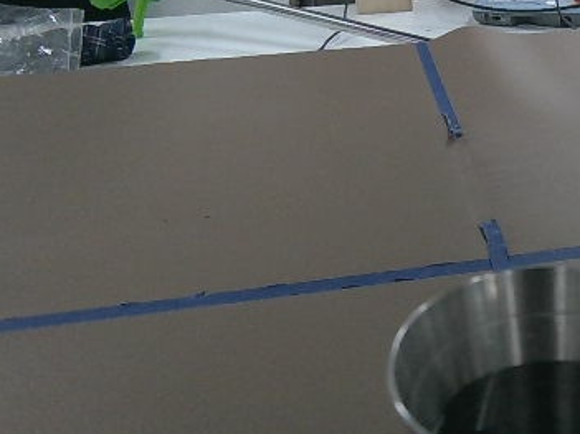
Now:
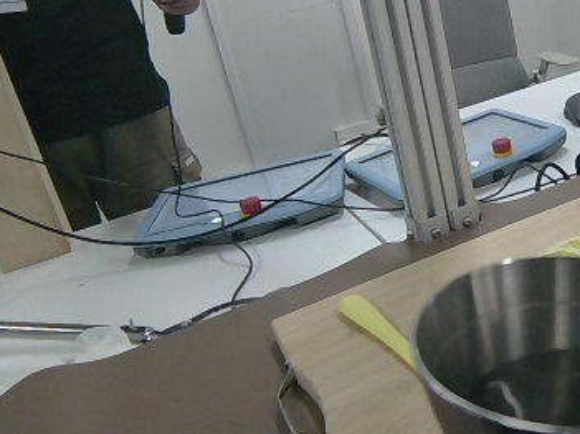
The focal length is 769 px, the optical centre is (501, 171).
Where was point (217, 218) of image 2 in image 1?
[551, 1]
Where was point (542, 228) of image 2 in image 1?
out of view
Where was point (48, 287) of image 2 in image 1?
[400, 27]
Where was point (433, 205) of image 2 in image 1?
out of view
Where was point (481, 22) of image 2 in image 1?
out of view
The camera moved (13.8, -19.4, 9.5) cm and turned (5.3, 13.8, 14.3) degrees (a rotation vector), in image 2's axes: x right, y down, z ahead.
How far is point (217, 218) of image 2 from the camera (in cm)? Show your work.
Same point in image 1: (551, 1)
Lens distortion: small
Without the rotation = (551, 1) rotated by (-5.3, -13.8, -14.3) degrees = (332, 87)
Parallax in y = 87 - 218 = -131 px
Pixels from centre = 87 - 171 = -84 px
Depth = (focal length * move down - pixels from centre * move ahead) / parallax = (769 * (-19.4) - (-84) * 9.5) / (-131) = (-14918.6 - (-798)) / (-131) = -14120.6 / (-131) = 107.8 cm
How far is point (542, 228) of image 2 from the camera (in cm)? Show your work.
Same point in image 1: out of view, so can't triangulate
Depth by eye: about 67.0 cm
